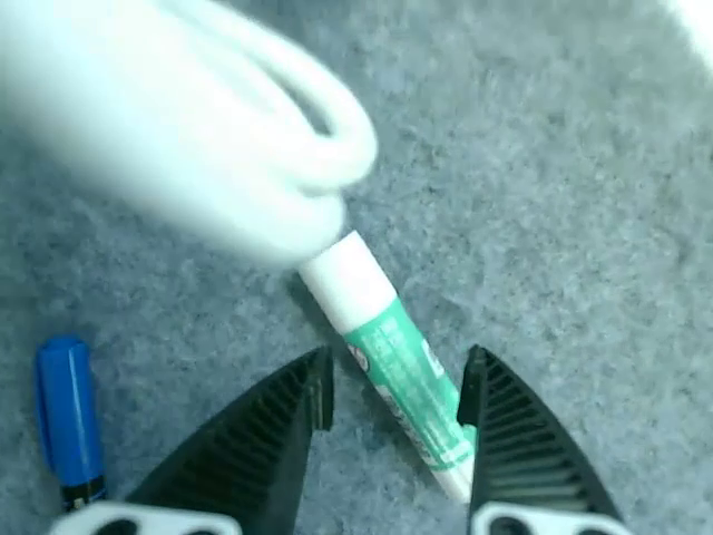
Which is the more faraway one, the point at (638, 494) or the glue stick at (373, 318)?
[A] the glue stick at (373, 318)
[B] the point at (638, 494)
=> [B]
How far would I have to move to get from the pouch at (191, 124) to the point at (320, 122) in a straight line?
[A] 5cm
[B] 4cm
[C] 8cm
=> [B]
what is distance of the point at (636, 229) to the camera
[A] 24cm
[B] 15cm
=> [B]
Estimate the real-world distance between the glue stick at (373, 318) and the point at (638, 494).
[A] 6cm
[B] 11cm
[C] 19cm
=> [B]
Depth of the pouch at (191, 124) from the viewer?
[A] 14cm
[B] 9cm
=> [A]
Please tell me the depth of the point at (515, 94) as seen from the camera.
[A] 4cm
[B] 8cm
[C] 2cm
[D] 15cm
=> [D]
